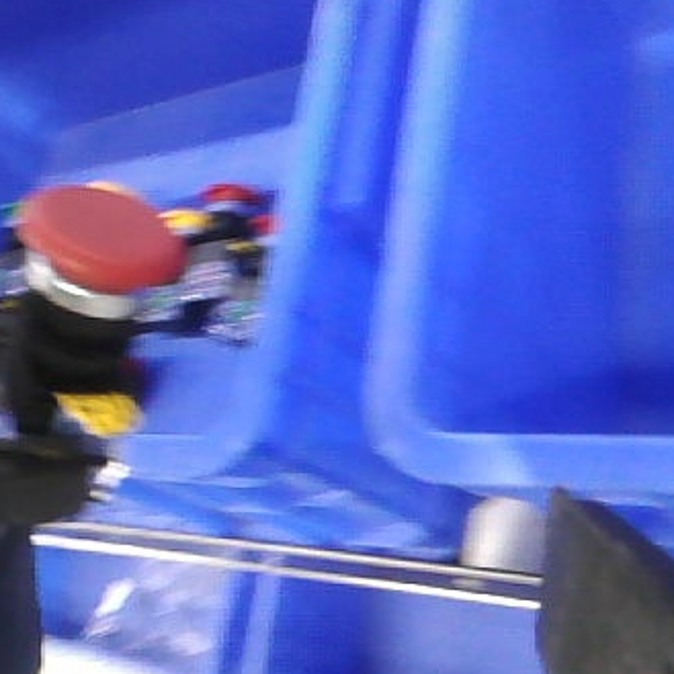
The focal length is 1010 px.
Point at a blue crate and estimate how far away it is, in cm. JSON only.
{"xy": [654, 285], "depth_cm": 44.2}
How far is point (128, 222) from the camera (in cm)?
23.4
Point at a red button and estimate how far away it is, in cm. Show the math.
Pixel: (103, 238)
Edge pixels: (21, 220), (182, 260)
Span in the image = sqrt((182 - 21)**2 + (260 - 220)**2) = 166 px
True span ~ 3.7 cm
Depth = focal length * true span / span in the image = 1010 * 3.7 / 166 = 22.5 cm
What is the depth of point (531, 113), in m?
0.38
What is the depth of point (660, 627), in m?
0.09
